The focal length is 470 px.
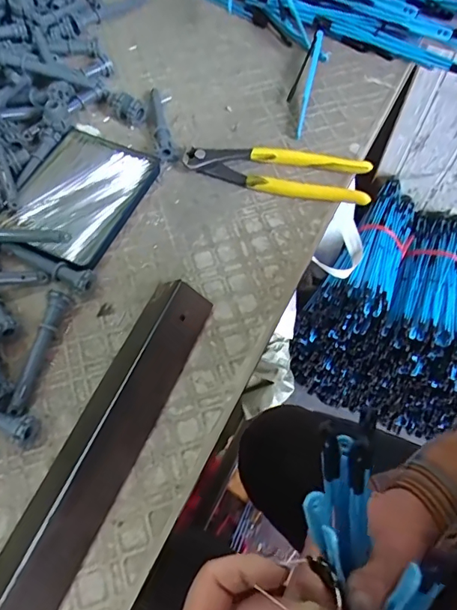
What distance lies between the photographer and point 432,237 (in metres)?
0.86

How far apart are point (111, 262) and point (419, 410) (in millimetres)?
776

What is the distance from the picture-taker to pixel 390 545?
0.28m

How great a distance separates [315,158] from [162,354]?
225 mm

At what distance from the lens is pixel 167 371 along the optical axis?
33.6cm

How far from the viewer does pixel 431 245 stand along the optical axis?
2.823ft

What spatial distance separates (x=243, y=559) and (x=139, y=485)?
0.09 m

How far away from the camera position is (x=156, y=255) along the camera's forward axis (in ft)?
1.27

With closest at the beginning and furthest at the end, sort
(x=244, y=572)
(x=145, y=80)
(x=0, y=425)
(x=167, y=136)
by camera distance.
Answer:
(x=244, y=572) < (x=0, y=425) < (x=167, y=136) < (x=145, y=80)

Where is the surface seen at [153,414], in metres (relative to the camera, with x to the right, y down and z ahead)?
(-0.051, 0.075, 0.323)

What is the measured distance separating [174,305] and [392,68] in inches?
14.26

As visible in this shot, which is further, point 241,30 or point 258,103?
point 241,30

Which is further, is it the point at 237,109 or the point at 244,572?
the point at 237,109

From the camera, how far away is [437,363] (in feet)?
2.65

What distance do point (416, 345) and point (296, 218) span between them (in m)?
0.49

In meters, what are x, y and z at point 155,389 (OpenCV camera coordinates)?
(-0.051, 0.059, 0.328)

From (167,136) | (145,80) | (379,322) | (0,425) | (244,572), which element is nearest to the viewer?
(244,572)

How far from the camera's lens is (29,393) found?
333mm

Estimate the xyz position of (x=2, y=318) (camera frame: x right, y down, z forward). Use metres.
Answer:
(-0.166, 0.010, 0.345)

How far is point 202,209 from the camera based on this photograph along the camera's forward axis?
41.3cm

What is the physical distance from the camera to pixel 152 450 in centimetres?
31.6

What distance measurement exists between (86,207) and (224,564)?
0.31 metres
